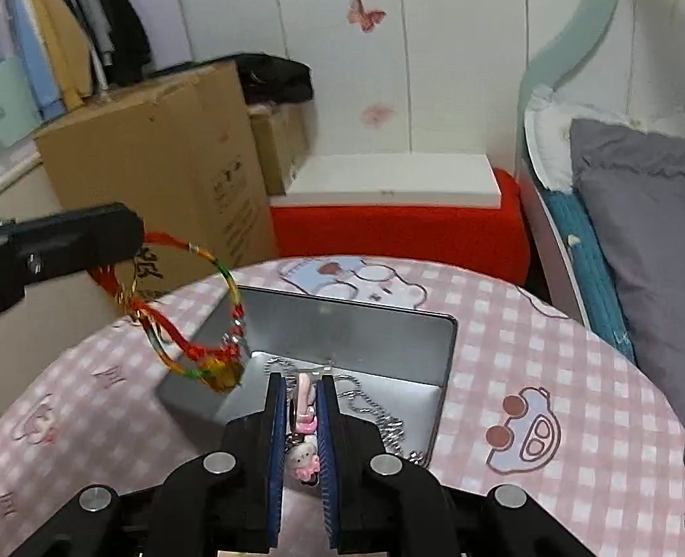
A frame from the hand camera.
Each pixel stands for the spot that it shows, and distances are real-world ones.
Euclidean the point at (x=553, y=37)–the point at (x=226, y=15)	42.0 in
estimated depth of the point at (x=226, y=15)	43.5 in
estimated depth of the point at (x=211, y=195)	32.0 in
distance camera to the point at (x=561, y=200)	36.6 in
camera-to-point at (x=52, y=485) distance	7.9 in
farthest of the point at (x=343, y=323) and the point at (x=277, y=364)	the point at (x=277, y=364)
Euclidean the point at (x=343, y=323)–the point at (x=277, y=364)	2.7 in
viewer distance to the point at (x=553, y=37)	38.4 in
